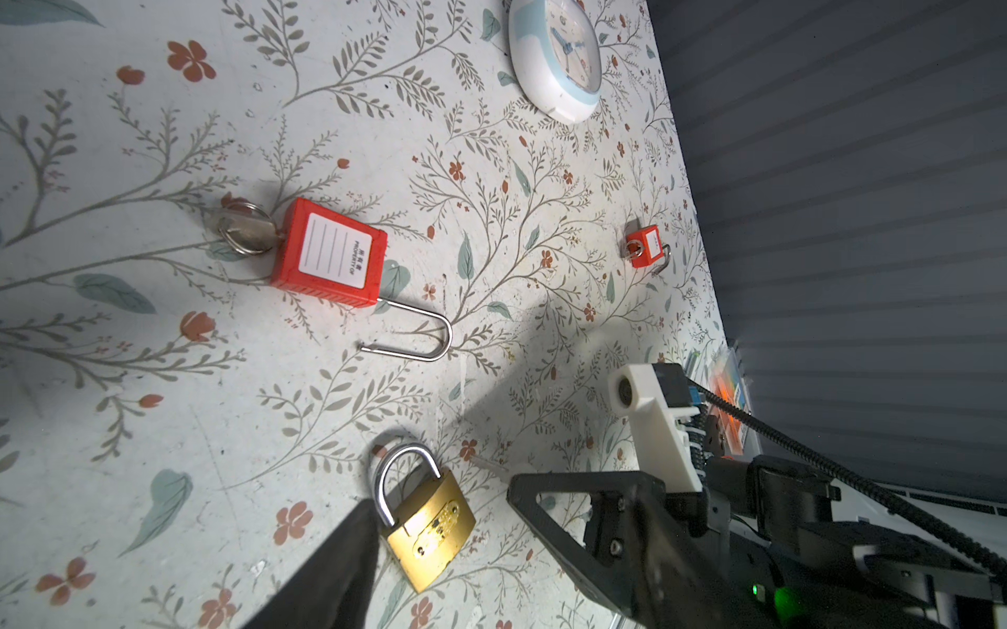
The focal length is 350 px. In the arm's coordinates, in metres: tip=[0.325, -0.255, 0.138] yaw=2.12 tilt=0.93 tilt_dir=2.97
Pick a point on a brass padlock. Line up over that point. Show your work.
Brass padlock: pixel (428, 527)
Going straight down, the gripper lands at: (341, 454)
Error right in the image ≈ 0.044 m
Error up in the image ≈ -0.040 m
Image right, in the arm's axes = (cos(yaw), sin(yaw)) = (cos(2.12), sin(2.12)) = (-0.522, 0.853)
Image up, in the arm's axes = (-sin(yaw), cos(yaw)) = (-0.853, -0.522)
Move = error right * image right + error up * image up = 0.044 * (-0.522, 0.853) + (-0.040) * (-0.853, -0.522) = (0.011, 0.058) m
New position = tip + move = (0.325, -0.255) + (0.011, 0.058) = (0.336, -0.197) m
Distance to move = sqrt(0.011^2 + 0.058^2) = 0.059 m
Lined up already (within 0.02 m)? 0.059 >= 0.02, so no
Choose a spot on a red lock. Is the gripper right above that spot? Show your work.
Red lock: pixel (330, 256)
Going straight down, the gripper lands at: (341, 454)
Error right in the image ≈ -0.020 m
Error up in the image ≈ 0.091 m
Image right, in the arm's axes = (cos(yaw), sin(yaw)) = (cos(2.12), sin(2.12)) = (-0.522, 0.853)
Image up, in the arm's axes = (-sin(yaw), cos(yaw)) = (-0.853, -0.522)
Move = error right * image right + error up * image up = -0.020 * (-0.522, 0.853) + 0.091 * (-0.853, -0.522) = (-0.067, -0.065) m
New position = tip + move = (0.325, -0.255) + (-0.067, -0.065) = (0.258, -0.320) m
Distance to move = sqrt((-0.067)^2 + (-0.065)^2) = 0.093 m
Lined up (within 0.02 m)? 0.093 >= 0.02, so no
